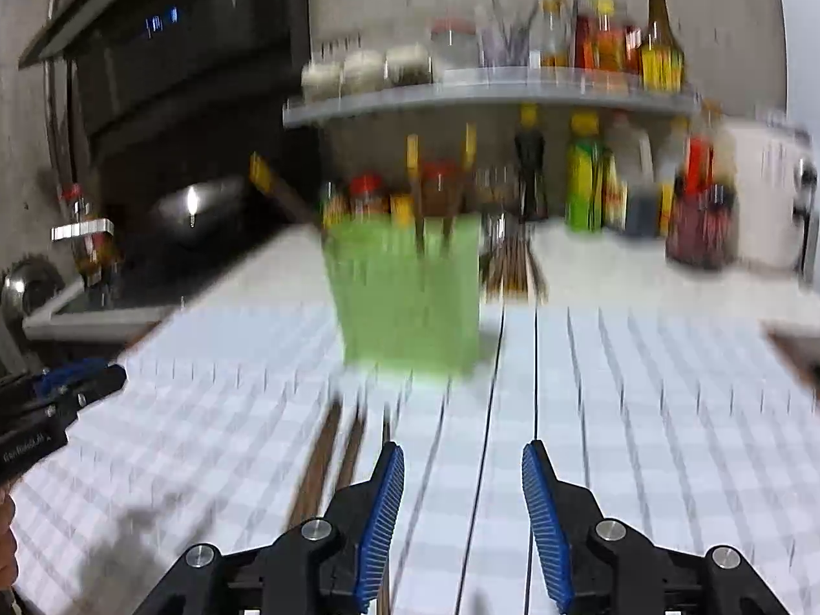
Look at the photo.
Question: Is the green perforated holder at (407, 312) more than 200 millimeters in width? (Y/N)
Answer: N.

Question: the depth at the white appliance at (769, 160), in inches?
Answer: 18.3 inches.

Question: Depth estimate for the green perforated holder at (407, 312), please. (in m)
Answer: 0.347 meters.

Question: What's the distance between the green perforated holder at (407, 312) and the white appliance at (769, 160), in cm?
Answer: 65.8 centimeters.

